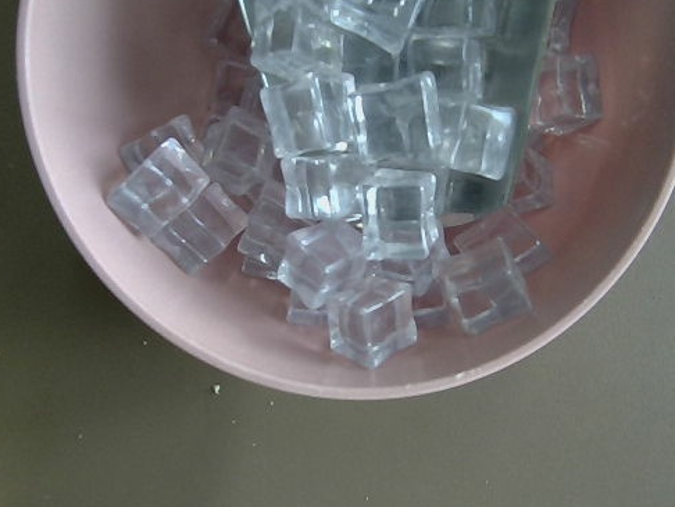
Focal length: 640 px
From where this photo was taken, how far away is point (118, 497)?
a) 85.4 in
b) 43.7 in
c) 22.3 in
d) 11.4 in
d
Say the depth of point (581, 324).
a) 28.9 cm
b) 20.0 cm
a
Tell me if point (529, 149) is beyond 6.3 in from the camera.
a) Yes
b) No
a
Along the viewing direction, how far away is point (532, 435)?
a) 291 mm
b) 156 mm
a
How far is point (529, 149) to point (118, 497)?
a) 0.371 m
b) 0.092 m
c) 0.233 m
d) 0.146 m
c
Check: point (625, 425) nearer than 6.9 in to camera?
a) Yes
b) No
b
